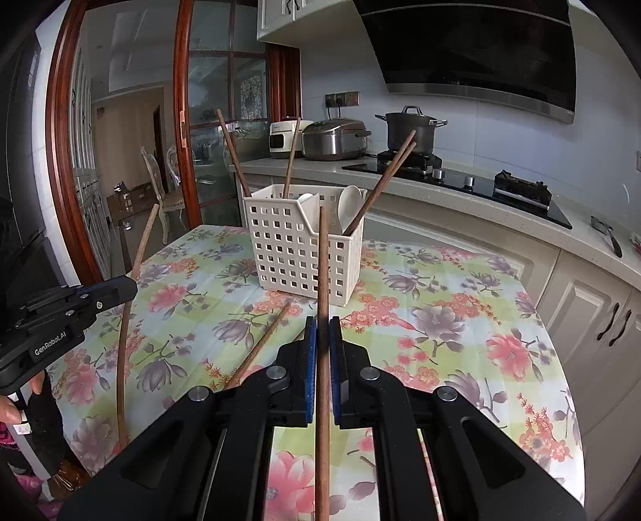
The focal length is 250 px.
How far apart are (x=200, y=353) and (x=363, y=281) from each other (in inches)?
10.64

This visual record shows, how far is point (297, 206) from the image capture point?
0.949 ft

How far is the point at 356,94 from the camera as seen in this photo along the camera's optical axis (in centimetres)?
118.1

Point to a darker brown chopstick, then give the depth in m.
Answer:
(323, 257), 0.166 m

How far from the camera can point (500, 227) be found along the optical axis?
506 millimetres

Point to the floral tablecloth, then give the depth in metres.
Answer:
[461,305], 0.335 metres

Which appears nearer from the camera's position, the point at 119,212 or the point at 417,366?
the point at 417,366

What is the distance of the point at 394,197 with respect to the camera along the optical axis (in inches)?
27.66

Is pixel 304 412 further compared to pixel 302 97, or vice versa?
pixel 302 97

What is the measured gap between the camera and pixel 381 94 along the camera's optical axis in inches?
42.63

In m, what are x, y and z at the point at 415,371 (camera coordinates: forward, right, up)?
(0.243, 0.103, -0.118)

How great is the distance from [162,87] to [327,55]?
450.4 centimetres

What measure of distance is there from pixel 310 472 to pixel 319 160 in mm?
1176

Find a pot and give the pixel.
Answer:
(411, 126)

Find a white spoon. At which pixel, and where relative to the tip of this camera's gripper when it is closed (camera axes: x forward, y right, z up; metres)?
[349,209], offset (0.214, 0.038, 0.116)

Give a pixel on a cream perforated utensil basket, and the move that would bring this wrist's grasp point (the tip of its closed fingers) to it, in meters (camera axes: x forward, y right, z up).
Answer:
(305, 249), offset (0.186, -0.023, 0.057)

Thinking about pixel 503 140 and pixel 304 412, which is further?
pixel 503 140

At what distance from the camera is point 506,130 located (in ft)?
2.445

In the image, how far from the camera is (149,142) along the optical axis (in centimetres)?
407.1

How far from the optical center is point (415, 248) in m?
0.502

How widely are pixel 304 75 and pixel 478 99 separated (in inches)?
45.82

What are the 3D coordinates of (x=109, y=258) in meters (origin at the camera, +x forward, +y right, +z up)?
(2.016, -2.393, 0.070)
